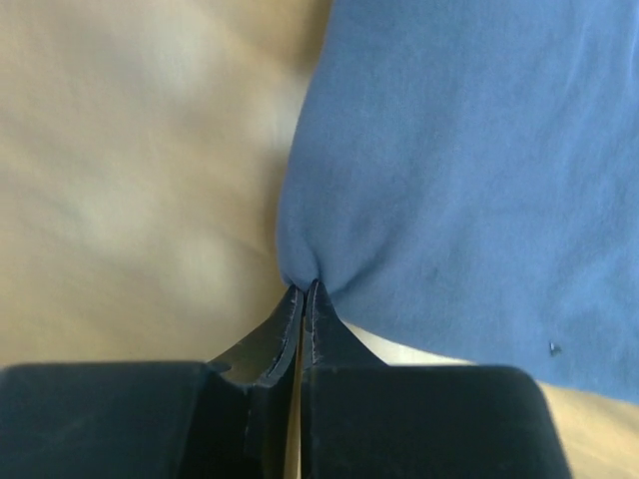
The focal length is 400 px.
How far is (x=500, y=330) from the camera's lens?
162mm

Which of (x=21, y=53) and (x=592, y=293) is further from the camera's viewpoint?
(x=592, y=293)

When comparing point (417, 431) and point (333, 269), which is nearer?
point (417, 431)

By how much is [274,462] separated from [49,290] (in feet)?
0.415

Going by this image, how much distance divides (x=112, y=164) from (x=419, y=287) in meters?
0.123

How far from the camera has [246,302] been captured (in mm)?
154

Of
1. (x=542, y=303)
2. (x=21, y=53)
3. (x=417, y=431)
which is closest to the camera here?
(x=417, y=431)

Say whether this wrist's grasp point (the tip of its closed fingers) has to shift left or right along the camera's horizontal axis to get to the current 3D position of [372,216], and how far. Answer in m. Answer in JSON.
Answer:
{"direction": "right", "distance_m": 0.024}

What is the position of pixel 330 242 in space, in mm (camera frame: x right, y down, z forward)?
(4, 0, 146)

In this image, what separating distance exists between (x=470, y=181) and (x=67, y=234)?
0.152 metres

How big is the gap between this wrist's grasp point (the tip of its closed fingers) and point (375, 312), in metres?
0.028

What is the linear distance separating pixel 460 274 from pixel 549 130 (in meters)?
0.066

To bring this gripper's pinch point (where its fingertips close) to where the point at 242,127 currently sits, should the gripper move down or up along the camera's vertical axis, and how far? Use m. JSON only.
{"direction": "up", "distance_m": 0.061}

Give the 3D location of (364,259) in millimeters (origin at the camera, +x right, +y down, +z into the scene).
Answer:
(16, 7, 149)

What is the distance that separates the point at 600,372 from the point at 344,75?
16.6 cm

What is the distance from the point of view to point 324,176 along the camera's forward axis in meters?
0.144

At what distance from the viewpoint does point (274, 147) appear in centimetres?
14.4

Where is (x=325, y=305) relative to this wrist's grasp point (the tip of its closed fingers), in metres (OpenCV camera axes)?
(0.007, 0.000, -0.031)

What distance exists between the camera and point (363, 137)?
142 millimetres

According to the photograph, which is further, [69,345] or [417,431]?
[69,345]

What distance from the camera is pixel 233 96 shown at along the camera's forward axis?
0.457ft

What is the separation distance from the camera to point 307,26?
137mm

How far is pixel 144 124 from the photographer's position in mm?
139

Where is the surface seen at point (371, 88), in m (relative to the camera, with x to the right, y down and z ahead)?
(0.018, -0.055, 0.140)

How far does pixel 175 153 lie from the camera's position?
0.464 feet

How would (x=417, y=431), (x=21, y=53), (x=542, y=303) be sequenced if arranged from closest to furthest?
1. (x=417, y=431)
2. (x=21, y=53)
3. (x=542, y=303)
